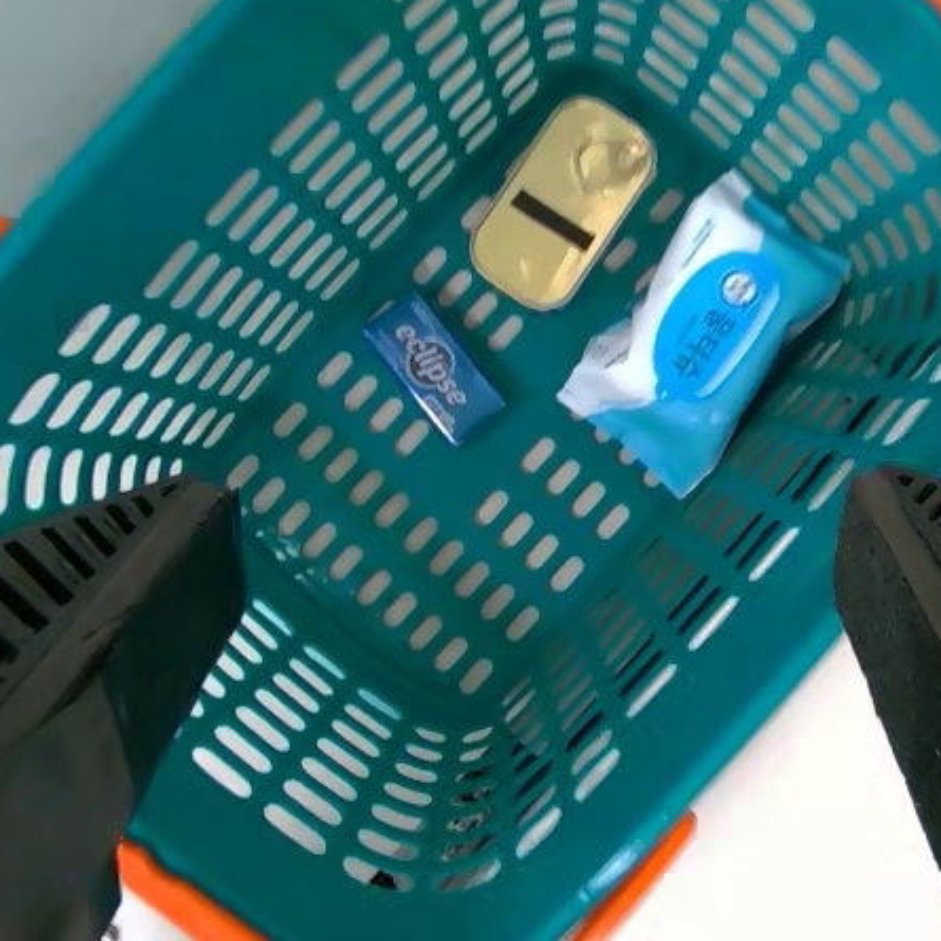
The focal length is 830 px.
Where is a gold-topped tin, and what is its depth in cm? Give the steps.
Pixel: (565, 204)
Edges: (504, 292), (620, 112)
Size in the image = sqrt((620 - 504)**2 + (292 - 112)**2) = 214 px
True size ~ 10.3 cm
Distance from the camera = focal length * true size / size in the image = 830 * 10.3 / 214 = 39.9 cm
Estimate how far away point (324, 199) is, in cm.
34.6
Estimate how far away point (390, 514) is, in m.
0.441
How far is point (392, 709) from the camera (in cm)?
41.3
